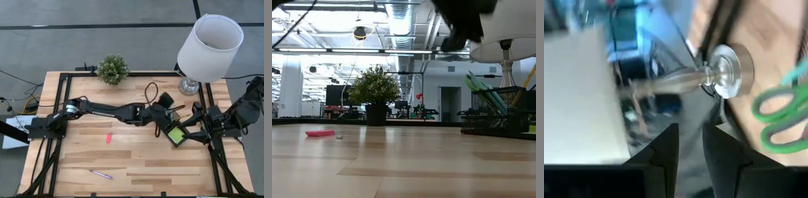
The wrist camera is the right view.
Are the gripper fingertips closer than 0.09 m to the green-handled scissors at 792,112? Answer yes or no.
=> no
